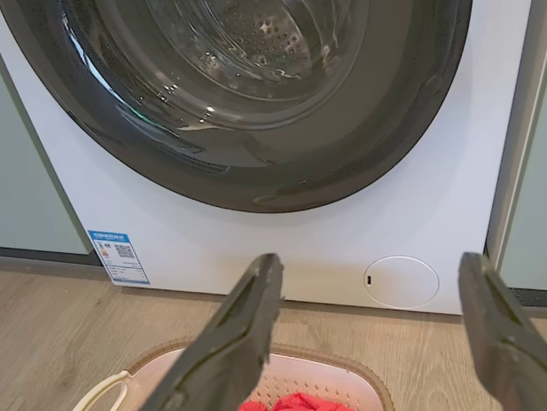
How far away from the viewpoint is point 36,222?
78.4 centimetres

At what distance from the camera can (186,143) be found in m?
0.561

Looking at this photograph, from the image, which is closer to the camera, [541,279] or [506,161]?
[506,161]

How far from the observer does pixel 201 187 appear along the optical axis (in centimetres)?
57.6

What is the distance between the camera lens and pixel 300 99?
50.7cm

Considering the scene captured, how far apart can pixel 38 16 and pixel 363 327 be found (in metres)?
0.576

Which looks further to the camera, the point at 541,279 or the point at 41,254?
the point at 41,254

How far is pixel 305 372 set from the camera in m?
0.502

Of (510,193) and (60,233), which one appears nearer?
(510,193)

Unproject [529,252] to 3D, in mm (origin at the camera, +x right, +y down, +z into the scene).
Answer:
(354, 67, 558)

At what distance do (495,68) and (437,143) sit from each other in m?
0.104

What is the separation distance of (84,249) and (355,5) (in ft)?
1.978

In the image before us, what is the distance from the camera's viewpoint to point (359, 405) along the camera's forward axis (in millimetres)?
467

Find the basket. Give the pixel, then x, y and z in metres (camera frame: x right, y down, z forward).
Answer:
(367, 383), at (0.097, 0.186, 0.451)

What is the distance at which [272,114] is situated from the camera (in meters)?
0.526

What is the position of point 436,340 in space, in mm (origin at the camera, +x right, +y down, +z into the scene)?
(248, 210, 648)

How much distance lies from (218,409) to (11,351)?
0.815 metres

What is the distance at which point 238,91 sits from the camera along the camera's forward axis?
543mm
